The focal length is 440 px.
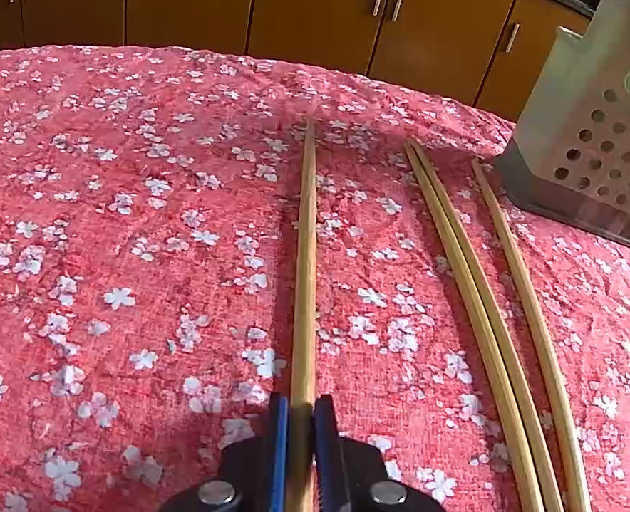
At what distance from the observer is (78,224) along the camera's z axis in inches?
6.56

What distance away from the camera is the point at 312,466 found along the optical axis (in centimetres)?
11.5

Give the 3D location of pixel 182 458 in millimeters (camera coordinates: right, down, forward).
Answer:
(-38, 57, 112)

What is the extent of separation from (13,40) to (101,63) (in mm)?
1325

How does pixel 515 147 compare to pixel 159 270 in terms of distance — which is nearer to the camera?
pixel 159 270

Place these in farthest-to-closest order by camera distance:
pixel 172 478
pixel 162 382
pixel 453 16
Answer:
pixel 453 16, pixel 162 382, pixel 172 478

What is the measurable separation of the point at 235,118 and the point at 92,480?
8.19 inches

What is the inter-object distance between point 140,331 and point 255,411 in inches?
1.89

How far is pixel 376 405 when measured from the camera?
13.8cm

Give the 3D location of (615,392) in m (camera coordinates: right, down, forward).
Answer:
(0.141, 0.059, 0.162)

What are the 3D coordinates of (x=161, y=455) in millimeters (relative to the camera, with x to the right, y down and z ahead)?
(-44, 56, 111)

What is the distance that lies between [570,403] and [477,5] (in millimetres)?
1354

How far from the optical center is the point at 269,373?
0.138 metres

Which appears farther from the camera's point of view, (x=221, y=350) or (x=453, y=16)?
(x=453, y=16)

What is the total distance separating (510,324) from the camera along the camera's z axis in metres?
0.177

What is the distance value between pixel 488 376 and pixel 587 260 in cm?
13.4

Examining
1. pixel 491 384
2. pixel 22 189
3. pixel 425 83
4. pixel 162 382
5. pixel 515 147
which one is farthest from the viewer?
pixel 425 83

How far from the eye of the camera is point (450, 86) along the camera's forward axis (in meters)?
1.350

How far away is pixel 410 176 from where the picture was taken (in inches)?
9.54

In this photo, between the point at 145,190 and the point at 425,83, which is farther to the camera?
the point at 425,83

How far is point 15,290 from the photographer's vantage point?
0.451 feet

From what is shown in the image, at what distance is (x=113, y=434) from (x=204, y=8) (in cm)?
133.0

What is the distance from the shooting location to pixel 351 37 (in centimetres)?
123.2
